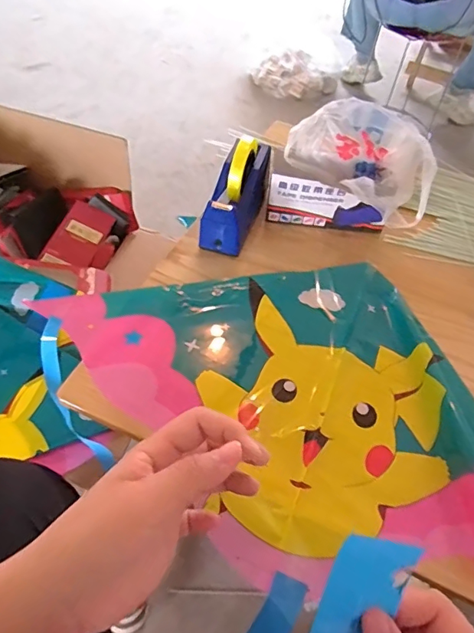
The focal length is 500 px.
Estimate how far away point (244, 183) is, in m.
0.822
